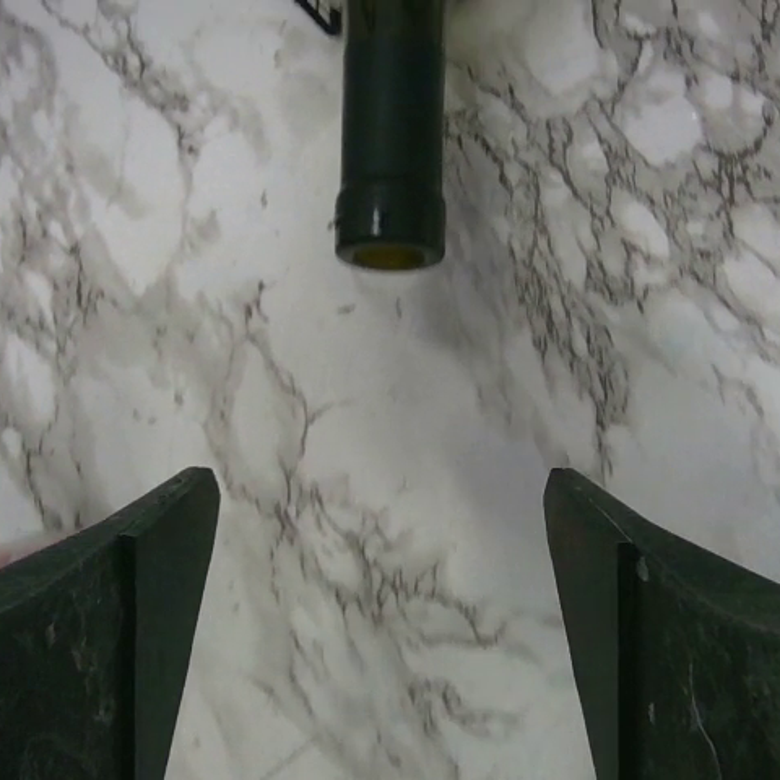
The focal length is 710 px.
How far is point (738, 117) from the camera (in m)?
0.21
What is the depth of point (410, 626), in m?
0.23
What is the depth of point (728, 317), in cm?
20.6
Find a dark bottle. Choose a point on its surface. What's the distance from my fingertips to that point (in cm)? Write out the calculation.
Where the fingertips would meet: at (383, 484), depth: about 14.9 cm
Dark bottle: at (392, 218), depth: about 17.9 cm
Ahead = object depth - fingertip depth = 17.9 - 14.9 = 3.0 cm
Right of the fingertips: about 0.1 cm
Down from the fingertips: about -6.3 cm
Total distance = sqrt(ahead^2 + right^2 + down^2) = sqrt(3.0^2 + 0.1^2 + (-6.3)^2) = 7.0 cm
